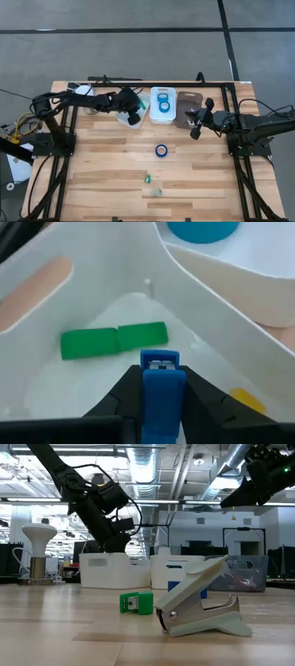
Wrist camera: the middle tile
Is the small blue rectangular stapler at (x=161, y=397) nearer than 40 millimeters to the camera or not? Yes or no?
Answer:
no
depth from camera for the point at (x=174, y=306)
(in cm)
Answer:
approx. 16 centimeters
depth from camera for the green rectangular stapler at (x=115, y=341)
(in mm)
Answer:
approx. 153 millimeters
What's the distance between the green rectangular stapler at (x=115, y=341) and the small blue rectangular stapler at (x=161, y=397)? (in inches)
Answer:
approx. 3 inches
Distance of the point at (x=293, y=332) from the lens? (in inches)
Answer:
approx. 6 inches
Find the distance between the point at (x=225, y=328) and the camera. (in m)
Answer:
approx. 0.13 meters
